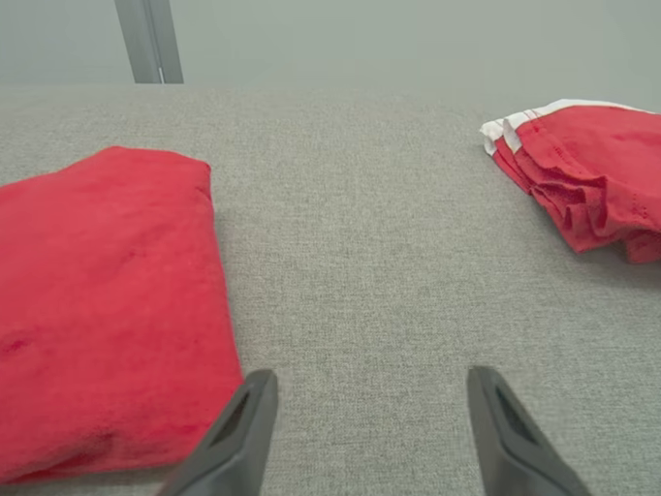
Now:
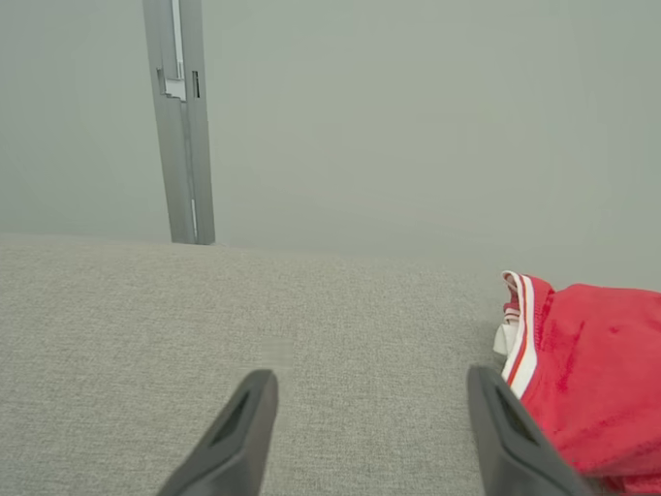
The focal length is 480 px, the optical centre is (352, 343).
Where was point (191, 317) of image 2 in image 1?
[149, 121]
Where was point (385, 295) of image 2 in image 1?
[365, 102]
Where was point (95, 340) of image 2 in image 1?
[45, 144]
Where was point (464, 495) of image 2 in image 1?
[446, 266]
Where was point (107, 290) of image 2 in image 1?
[55, 102]
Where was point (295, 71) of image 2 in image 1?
out of view
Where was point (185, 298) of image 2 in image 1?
[142, 107]
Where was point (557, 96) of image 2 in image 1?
out of view
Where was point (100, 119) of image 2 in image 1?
out of view
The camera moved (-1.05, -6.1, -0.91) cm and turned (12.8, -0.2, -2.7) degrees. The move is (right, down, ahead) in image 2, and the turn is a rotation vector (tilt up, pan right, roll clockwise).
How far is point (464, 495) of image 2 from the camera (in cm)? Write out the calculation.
Same point in image 1: (446, 266)
Lens distortion: small
With the camera's turn undone = (446, 266) rotated by (-12.8, 0.2, 2.7) degrees = (448, 378)
Disparity in y = 378 - 495 = -117 px
Pixels from centre = 378 - 343 = 35 px
Depth = (focal length * move down - pixels from centre * move ahead) / disparity = (480 * (-6.1) - 35 * (-0.91)) / (-117) = (-2928 - (-31.85)) / (-117) = -2896.15 / (-117) = 24.8 cm
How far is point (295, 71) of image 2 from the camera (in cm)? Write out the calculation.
Same point in image 1: out of view, so can't triangulate
Depth ≈ 69.7 cm
